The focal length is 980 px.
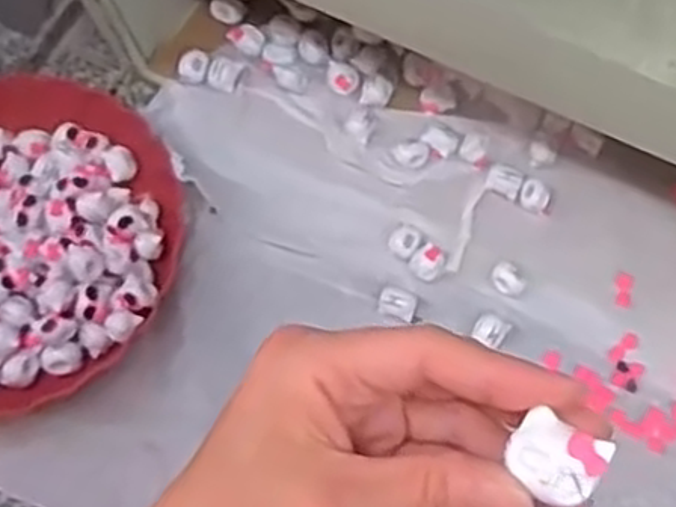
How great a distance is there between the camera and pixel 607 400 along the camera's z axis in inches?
26.23

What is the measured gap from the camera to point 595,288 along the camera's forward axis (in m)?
0.681

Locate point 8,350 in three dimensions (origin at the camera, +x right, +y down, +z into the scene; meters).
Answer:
(-0.221, 0.066, 0.710)

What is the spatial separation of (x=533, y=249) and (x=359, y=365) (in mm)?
445

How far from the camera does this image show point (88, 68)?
2.684 ft

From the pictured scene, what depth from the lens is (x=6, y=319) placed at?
0.721 m

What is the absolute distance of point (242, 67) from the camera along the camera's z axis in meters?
0.761

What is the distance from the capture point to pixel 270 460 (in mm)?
262

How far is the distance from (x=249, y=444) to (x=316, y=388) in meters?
0.022

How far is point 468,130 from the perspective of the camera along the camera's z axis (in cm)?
72.1

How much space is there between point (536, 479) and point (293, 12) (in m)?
0.579

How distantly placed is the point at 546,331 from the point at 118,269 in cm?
30.3

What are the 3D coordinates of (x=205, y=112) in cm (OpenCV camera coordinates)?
(-9.8, -10.7, 76.2)

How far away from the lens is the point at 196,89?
763 mm

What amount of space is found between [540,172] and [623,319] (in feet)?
0.400

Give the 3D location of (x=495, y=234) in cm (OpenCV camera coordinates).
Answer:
(11.4, -1.4, 69.8)

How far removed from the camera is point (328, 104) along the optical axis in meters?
0.742
